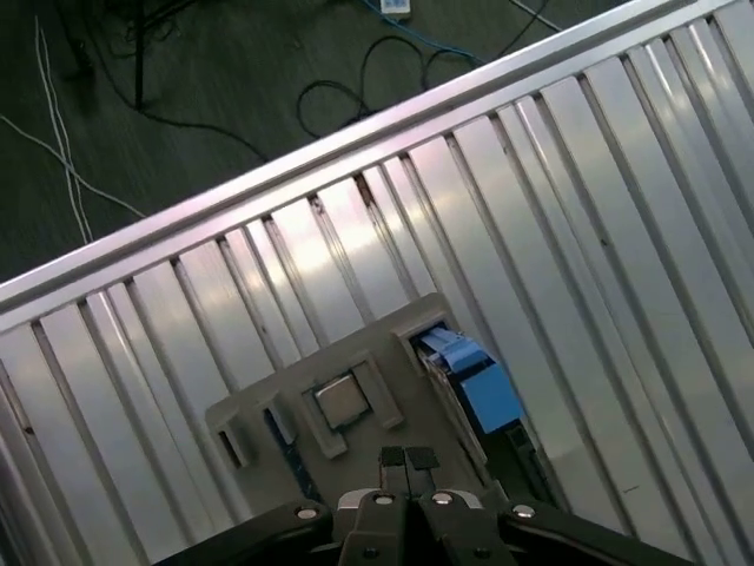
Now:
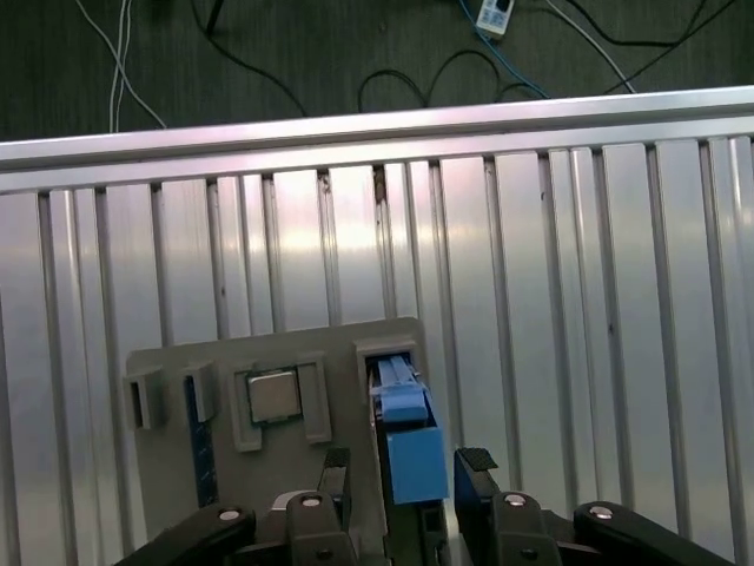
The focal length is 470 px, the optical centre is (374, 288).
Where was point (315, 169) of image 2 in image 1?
[305, 197]
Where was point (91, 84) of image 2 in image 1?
[48, 193]
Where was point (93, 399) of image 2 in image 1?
[187, 460]
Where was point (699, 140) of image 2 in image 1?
[619, 56]
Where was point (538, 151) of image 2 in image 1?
[488, 114]
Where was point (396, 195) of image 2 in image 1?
[381, 194]
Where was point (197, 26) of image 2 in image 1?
[125, 104]
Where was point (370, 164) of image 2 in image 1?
[350, 176]
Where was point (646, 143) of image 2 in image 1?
[575, 74]
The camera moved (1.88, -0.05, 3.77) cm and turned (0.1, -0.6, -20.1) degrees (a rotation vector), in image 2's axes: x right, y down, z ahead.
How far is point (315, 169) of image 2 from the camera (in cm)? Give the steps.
Match in image 1: (305, 197)
Lens distortion: small
With the camera's turn undone = (305, 197) rotated by (-0.1, 0.6, 20.1) degrees = (345, 181)
Disparity in x = 345 - 315 = 30 px
Pixels from centre = 345 - 374 = -29 px
Depth = (focal length × move right - pixels from centre × move ahead) / disparity = (470 × 1.88 - (-29) × 3.77) / 30 = (883.6 - (-109.33)) / 30 = 992.93 / 30 = 33.1 cm
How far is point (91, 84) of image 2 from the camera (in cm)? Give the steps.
Match in image 1: (48, 193)
Lens distortion: small
With the camera's turn undone = (48, 193) rotated by (-0.1, 0.6, 20.1) degrees = (107, 90)
Disparity in x = 107 - 91 = 16 px
Pixels from centre = 107 - 374 = -267 px
Depth = (focal length × move right - pixels from centre × move ahead) / disparity = (470 × 1.88 - (-267) × 3.77) / 16 = (883.6 - (-1006.59)) / 16 = 1890.19 / 16 = 118.1 cm
